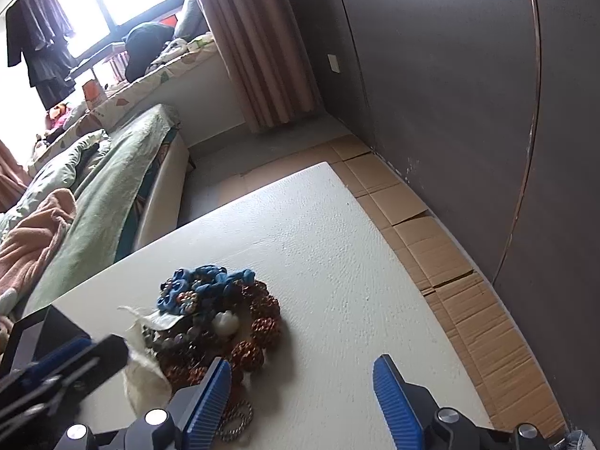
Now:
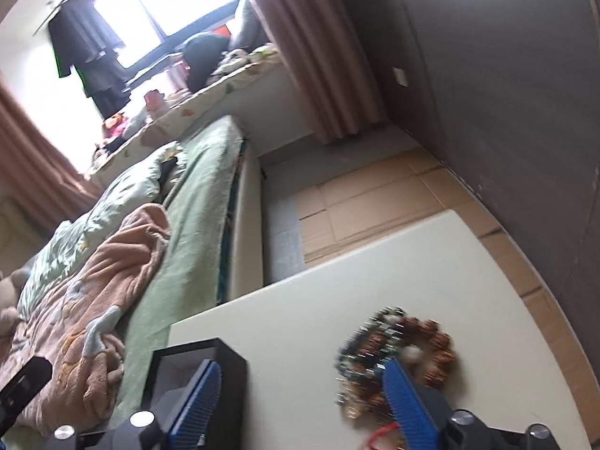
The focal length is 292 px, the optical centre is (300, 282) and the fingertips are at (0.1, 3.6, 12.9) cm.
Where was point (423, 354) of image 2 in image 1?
[240, 323]
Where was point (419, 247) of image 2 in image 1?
[282, 199]
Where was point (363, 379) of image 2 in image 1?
[161, 348]
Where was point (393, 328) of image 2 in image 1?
[208, 288]
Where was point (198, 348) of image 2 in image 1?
[42, 318]
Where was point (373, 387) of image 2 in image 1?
[170, 358]
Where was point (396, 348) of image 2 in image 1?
[208, 314]
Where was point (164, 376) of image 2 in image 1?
[22, 350]
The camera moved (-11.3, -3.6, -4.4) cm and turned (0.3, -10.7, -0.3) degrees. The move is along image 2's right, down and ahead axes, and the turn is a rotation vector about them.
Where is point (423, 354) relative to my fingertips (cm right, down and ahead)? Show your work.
Same point in image 1: (240, 323)
Lens distortion: too large to triangulate
Estimated depth: about 23.4 cm
Right of the camera: about 10.8 cm
Down from the camera: about 6.3 cm
From the fingertips = (right, down, depth) - fingertips = (10.8, 6.3, 23.4) - (0.1, 3.6, 12.9) = (10.7, 2.7, 10.5) cm
Is that point where the fingertips would close? no
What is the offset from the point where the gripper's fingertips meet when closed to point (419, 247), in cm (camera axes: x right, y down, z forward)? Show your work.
Same point in image 1: (282, 199)
Lens distortion: too large to triangulate
Estimated depth: about 32.4 cm
Right of the camera: about 14.2 cm
Down from the camera: about -4.2 cm
From the fingertips = (right, down, depth) - fingertips = (14.2, -4.2, 32.4) - (0.1, 3.6, 12.9) = (14.1, -7.8, 19.5) cm
Is that point where the fingertips would close? no
